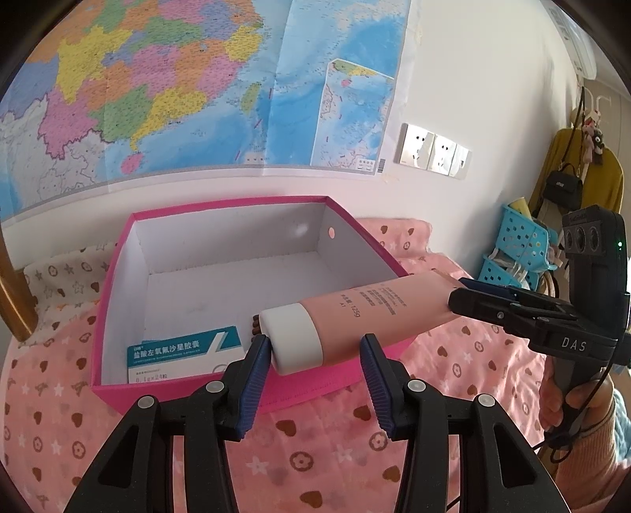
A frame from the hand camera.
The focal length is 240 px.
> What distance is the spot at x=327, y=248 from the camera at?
roughly 15.4 in
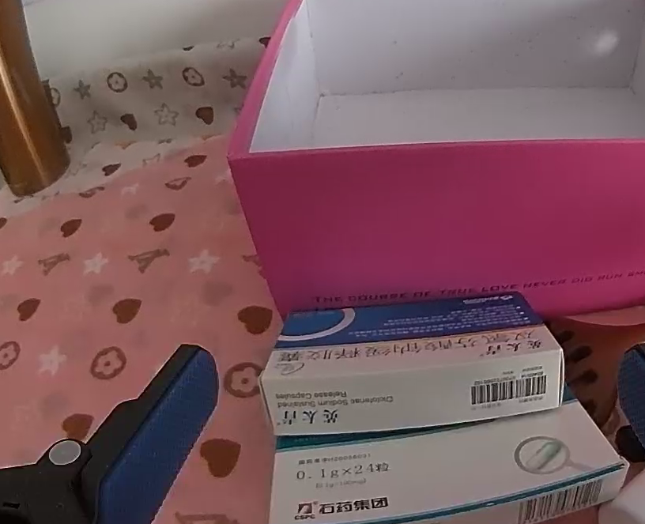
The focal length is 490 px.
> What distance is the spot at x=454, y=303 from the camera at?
roughly 8.1 in
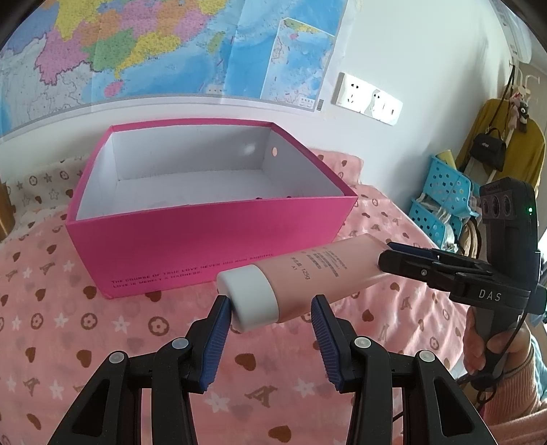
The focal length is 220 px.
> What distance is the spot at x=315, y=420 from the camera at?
roughly 5.3 in
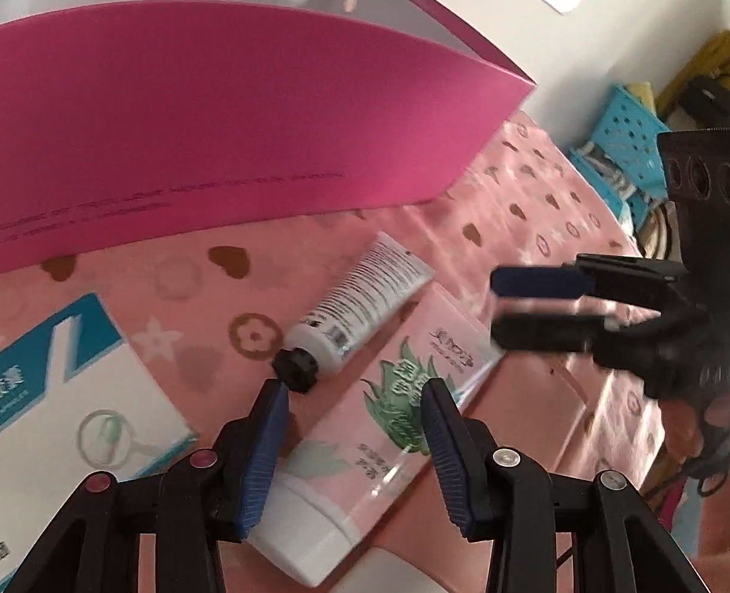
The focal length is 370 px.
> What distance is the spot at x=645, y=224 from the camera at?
roughly 35.6 in
